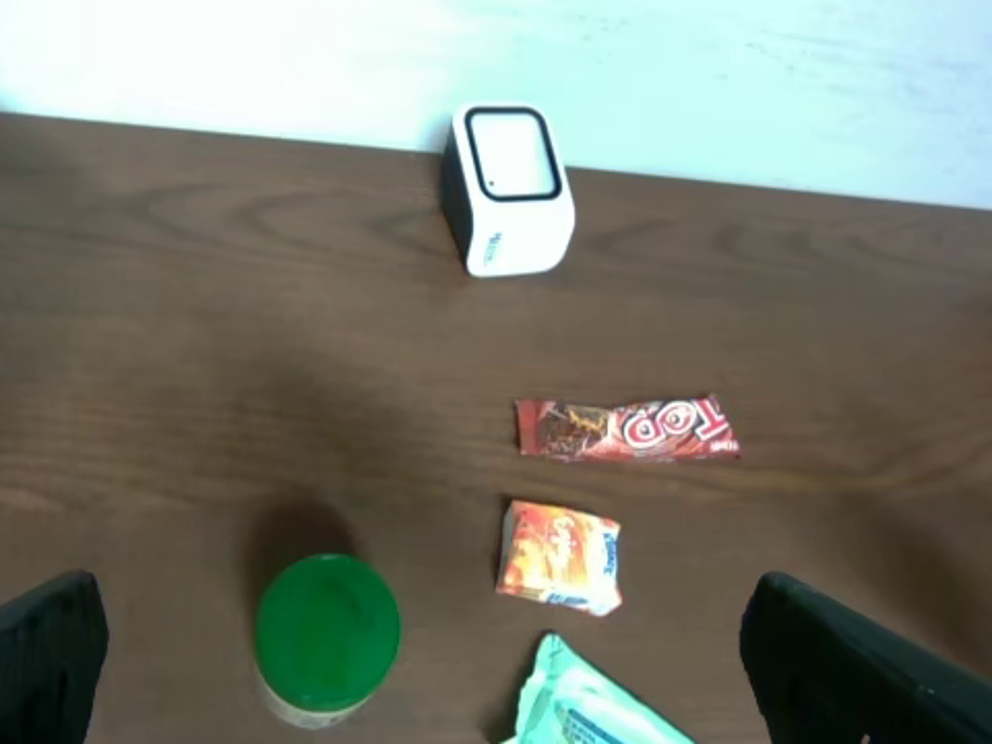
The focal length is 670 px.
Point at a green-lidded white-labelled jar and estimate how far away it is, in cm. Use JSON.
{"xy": [327, 612], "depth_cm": 30.2}
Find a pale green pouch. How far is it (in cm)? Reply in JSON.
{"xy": [575, 709], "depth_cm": 35.4}
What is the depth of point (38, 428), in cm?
40.5
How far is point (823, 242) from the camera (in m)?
0.67
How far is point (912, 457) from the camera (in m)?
0.53
